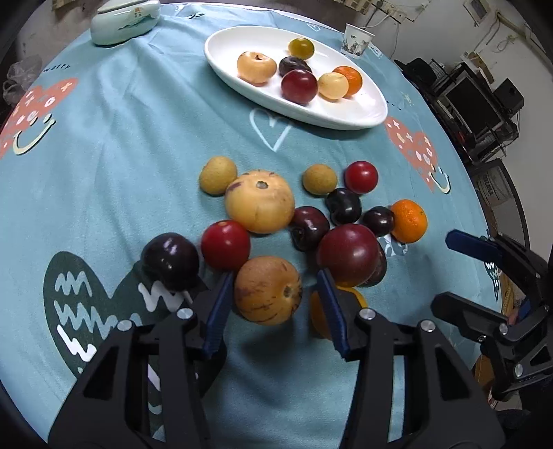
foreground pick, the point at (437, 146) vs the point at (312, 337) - the point at (312, 337)
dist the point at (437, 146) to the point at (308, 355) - 0.434 meters
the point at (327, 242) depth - 0.120 meters
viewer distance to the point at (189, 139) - 0.154 meters
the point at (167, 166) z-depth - 0.140 meters
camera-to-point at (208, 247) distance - 0.110 meters
